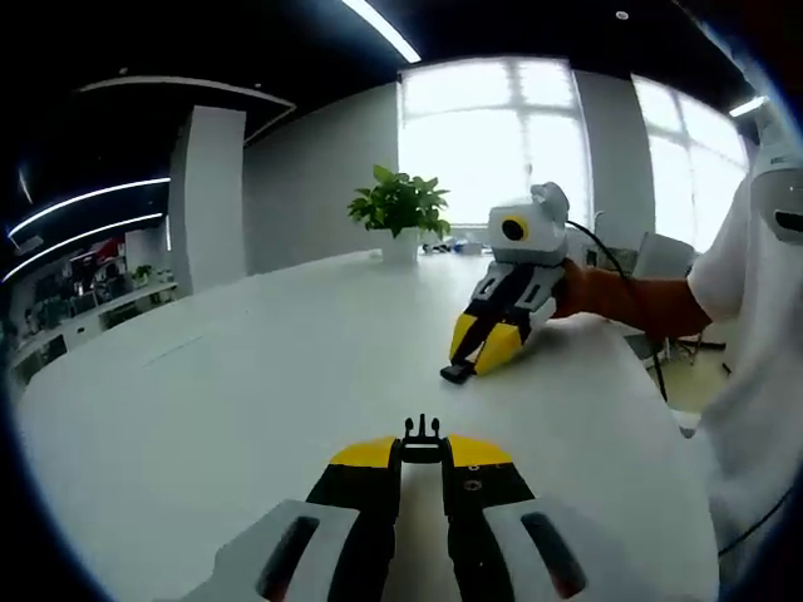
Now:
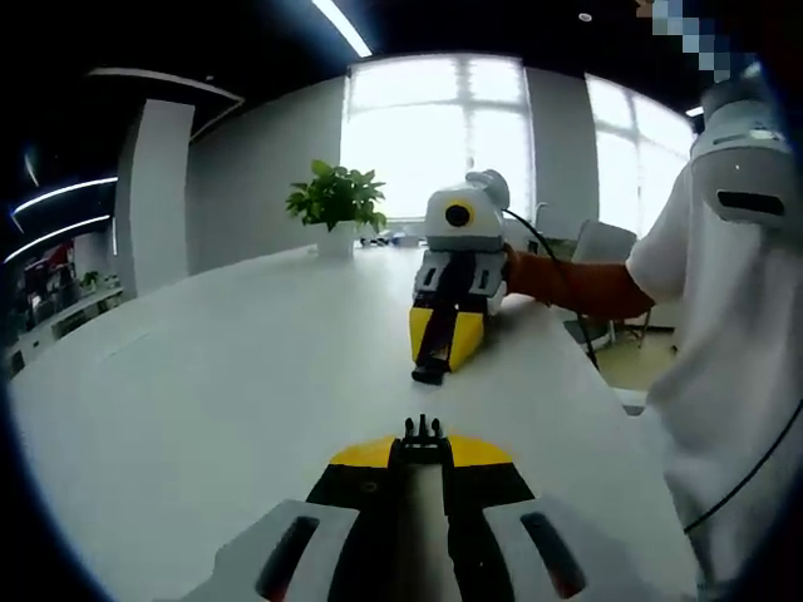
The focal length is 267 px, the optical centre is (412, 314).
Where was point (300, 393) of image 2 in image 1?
[380, 409]
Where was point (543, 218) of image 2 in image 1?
[601, 227]
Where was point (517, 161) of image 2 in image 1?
[574, 167]
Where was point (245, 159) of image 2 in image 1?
[301, 164]
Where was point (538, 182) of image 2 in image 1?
[596, 189]
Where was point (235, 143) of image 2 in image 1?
[290, 148]
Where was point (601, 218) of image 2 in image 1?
[658, 228]
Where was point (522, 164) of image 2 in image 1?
[579, 171]
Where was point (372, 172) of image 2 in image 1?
[434, 179]
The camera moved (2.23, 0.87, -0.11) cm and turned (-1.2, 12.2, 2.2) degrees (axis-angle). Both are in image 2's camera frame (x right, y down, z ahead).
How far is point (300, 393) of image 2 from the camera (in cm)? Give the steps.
Match in image 1: (380, 409)
Lens distortion: too large to triangulate
Depth ~ 16.9 cm
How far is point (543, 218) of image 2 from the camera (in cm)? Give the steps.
Match in image 1: (601, 227)
Lens distortion: too large to triangulate
Depth ~ 199.2 cm
